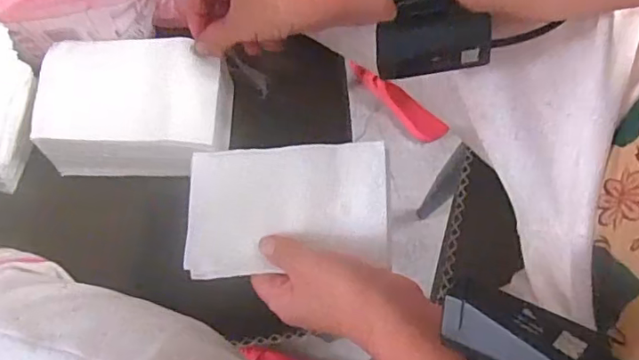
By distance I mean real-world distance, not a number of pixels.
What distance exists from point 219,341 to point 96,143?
0.179 meters

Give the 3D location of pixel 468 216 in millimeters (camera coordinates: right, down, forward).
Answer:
(121, 30, 440)

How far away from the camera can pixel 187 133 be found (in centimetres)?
40.9

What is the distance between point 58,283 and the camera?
1.222 ft

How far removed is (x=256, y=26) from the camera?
38.8 cm

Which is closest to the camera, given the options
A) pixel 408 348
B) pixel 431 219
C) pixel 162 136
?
pixel 408 348

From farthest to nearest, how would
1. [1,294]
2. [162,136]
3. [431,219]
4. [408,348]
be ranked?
[431,219]
[162,136]
[1,294]
[408,348]

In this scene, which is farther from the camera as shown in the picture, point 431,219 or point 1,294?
point 431,219

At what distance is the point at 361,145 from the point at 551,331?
0.177 m

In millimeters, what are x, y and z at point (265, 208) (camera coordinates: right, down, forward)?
(-38, 20, 382)

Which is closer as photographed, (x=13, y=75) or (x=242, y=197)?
(x=242, y=197)

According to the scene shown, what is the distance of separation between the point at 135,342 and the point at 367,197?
0.565ft

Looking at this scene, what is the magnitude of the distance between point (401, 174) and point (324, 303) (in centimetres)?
62.4

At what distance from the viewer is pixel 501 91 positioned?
367 millimetres

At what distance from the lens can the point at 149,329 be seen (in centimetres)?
34.2

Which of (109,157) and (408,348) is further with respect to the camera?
(109,157)

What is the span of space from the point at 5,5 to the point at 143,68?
0.350 feet

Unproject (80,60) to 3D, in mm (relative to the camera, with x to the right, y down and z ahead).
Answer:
(-193, -97, 437)

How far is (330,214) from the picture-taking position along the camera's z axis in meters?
0.373

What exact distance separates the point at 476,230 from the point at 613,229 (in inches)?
5.59

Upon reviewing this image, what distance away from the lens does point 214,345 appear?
351mm

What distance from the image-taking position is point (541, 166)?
1.148ft

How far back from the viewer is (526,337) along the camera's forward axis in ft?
0.782
